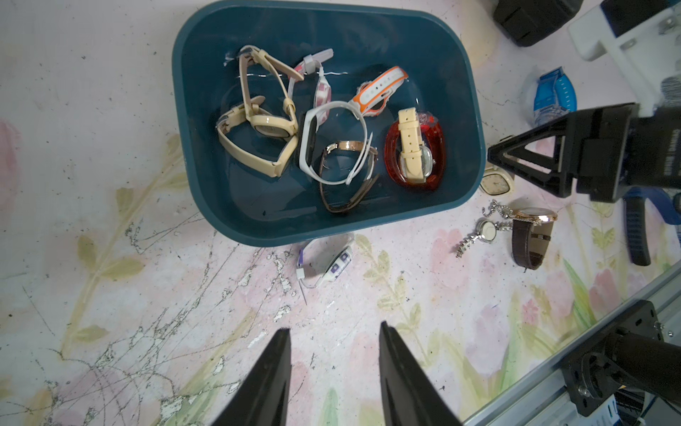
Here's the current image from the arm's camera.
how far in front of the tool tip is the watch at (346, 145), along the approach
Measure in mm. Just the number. 149
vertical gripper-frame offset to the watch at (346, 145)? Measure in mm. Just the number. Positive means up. 38
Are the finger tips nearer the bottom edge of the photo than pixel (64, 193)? yes
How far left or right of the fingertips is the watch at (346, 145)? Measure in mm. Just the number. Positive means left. -10
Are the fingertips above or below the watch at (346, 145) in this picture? below
